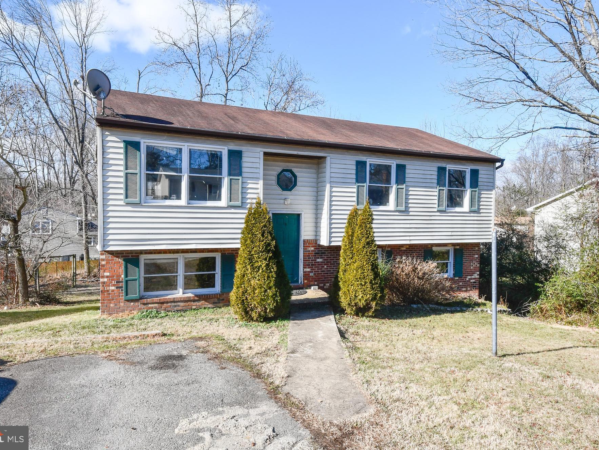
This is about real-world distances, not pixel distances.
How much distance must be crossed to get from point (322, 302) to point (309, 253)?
1.65 metres

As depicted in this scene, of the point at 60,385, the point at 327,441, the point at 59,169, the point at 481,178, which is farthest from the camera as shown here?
the point at 59,169

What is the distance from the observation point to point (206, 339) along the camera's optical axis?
6.99 m

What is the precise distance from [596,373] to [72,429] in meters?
7.14

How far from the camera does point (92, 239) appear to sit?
810 inches

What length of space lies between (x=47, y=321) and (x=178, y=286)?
2986mm

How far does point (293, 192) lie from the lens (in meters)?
10.5

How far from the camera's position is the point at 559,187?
29.0 meters

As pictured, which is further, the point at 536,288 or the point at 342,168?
the point at 536,288

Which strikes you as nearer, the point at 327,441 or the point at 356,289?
the point at 327,441

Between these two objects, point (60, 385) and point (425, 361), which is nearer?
point (60, 385)

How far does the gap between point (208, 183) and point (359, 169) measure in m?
4.16

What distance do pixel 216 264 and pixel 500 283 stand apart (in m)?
11.1

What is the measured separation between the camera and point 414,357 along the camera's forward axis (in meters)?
6.19

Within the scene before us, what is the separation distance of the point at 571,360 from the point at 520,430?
11.0ft

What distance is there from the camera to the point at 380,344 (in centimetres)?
691

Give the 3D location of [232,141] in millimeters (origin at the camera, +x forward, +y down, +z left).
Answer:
(9043, -2005, 1601)

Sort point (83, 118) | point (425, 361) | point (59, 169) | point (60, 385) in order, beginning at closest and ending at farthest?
point (60, 385) < point (425, 361) < point (83, 118) < point (59, 169)

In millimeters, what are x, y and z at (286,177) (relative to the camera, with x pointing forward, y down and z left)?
(10380, -1312, 361)

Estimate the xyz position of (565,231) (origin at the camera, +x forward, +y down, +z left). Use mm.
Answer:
(12274, 223, -8730)

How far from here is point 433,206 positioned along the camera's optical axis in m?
11.5

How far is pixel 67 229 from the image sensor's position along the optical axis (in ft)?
67.2

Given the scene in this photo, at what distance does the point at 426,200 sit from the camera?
11362 mm
